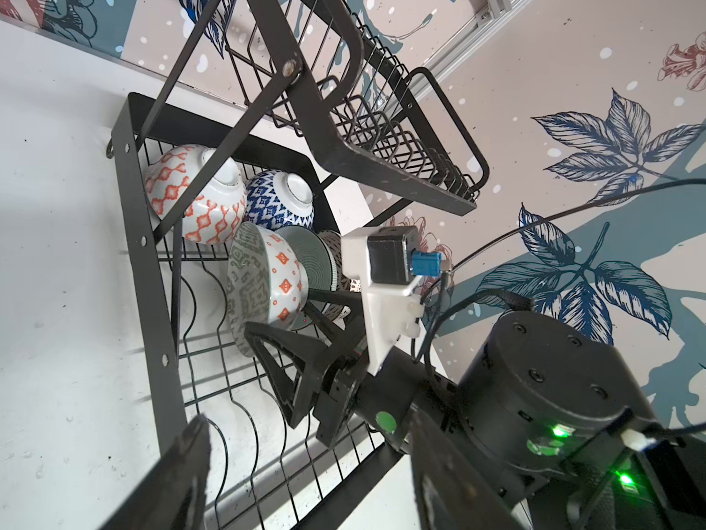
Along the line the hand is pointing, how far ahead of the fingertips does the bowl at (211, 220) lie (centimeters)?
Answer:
24.4
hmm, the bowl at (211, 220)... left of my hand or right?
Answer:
left
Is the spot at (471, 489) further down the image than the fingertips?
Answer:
yes
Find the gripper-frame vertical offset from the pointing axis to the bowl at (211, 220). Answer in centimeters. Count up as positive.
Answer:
-3.8
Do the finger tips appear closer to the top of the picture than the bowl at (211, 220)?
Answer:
no
